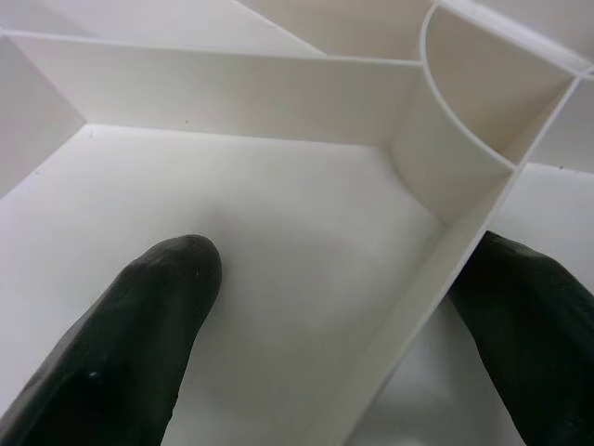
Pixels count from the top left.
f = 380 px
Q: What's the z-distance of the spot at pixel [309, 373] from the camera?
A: 9.3 centimeters
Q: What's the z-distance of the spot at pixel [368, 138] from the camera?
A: 11.6 centimeters
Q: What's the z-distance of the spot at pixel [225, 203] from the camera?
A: 11.7 centimeters
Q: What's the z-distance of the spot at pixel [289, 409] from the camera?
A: 8.9 centimeters
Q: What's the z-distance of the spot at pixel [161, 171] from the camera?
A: 12.5 centimeters
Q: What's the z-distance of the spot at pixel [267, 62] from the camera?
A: 9.5 centimeters
